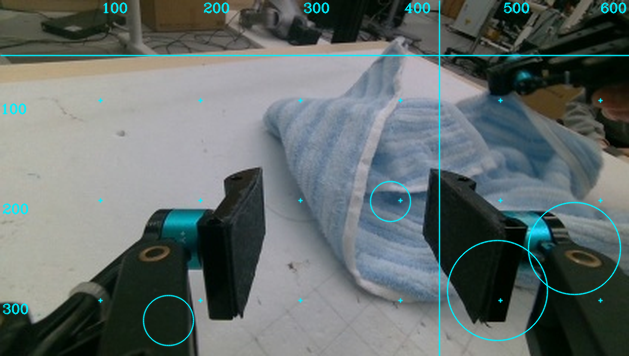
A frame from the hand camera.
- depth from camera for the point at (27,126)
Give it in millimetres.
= 209
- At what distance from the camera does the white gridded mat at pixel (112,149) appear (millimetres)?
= 212
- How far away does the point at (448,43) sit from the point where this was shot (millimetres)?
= 3651
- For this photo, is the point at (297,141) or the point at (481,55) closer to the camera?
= point at (297,141)
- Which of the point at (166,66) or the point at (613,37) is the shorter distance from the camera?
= point at (613,37)
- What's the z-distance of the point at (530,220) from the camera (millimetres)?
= 76
